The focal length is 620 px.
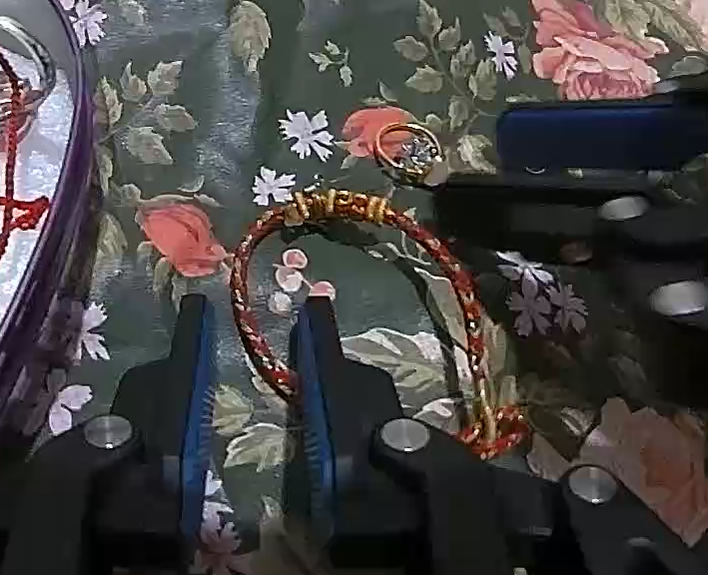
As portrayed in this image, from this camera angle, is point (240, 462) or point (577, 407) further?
point (577, 407)

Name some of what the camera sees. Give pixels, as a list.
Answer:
- braided bracelet (356,299)

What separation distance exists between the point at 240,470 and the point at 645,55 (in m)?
0.19

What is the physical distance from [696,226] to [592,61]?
0.406 ft

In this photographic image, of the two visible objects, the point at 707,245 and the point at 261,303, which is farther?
the point at 261,303

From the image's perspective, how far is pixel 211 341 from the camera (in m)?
0.11

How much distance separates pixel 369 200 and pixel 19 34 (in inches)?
3.42

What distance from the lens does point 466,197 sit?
140mm

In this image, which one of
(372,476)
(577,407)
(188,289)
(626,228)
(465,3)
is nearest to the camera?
(372,476)

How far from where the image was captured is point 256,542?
107 mm

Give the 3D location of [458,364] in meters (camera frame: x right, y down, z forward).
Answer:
(0.024, 0.018, 0.136)

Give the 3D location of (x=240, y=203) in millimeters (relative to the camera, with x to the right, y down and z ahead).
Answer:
(-26, -19, 139)

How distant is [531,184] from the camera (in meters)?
0.13

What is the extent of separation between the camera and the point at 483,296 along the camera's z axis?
0.480 feet

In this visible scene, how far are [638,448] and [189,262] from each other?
121mm

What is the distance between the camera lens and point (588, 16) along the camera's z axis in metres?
0.20

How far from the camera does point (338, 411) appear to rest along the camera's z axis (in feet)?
0.30

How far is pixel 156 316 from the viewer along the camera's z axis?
11.9 centimetres
